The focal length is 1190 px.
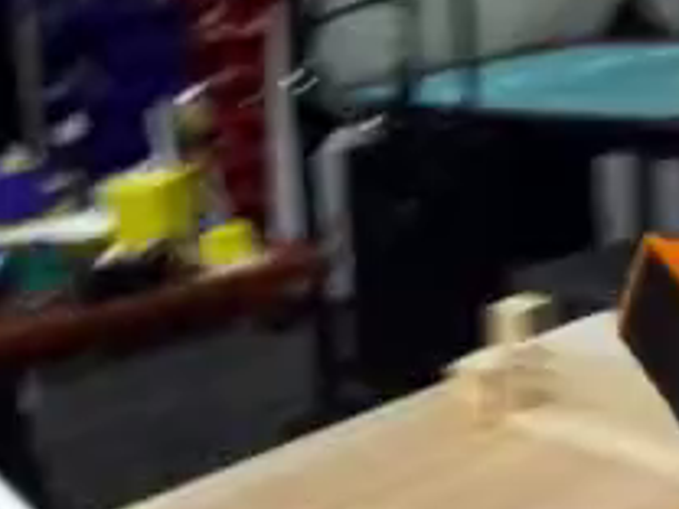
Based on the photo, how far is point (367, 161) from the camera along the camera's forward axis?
290.9 centimetres

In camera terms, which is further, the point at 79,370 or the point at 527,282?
the point at 79,370

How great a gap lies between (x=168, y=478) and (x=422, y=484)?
7.243 feet

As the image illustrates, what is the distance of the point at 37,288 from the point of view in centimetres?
175.5

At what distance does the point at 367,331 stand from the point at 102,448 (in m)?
0.752

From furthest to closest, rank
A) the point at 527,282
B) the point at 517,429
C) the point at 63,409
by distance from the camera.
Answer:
the point at 63,409 → the point at 527,282 → the point at 517,429

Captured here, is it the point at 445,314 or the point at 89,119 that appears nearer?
the point at 445,314

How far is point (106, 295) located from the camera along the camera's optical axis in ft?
5.469

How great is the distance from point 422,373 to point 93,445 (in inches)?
34.67

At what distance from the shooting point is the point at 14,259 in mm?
1826

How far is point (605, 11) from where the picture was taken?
360.7 centimetres

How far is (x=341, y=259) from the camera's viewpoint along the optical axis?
10.252 ft

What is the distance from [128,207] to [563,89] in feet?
3.366

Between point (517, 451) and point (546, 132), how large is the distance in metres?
1.452

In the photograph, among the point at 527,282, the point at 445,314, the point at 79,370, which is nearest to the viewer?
the point at 527,282

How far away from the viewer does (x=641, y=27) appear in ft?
11.941

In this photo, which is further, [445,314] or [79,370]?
[79,370]

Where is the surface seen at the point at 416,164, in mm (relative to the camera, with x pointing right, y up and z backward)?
(164, 203, -2765)

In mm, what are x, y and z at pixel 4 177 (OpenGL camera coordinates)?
(-638, 145, -2214)

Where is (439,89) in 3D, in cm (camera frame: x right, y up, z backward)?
(20.7, 35.8, -265.8)

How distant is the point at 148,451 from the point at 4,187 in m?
1.079

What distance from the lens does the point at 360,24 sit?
3.358 m

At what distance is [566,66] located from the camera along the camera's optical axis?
2827 mm
